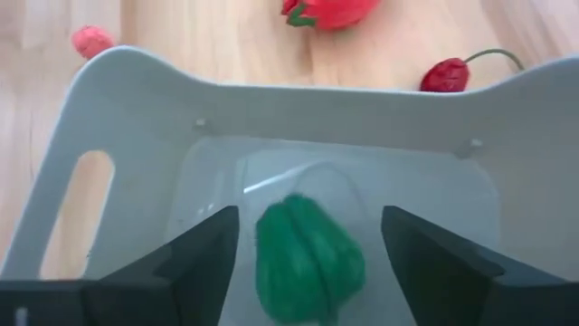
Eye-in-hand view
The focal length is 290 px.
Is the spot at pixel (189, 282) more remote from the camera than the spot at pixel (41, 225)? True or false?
false
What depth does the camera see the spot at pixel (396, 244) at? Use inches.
About 3.7 inches.
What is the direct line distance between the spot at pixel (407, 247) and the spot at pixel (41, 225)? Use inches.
I get 5.0 inches.
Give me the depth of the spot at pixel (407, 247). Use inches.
Its depth is about 3.4 inches.
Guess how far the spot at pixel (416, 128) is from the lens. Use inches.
Roughly 5.6 inches from the viewpoint.
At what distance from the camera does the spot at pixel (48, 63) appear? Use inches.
I'd estimate 9.3 inches.
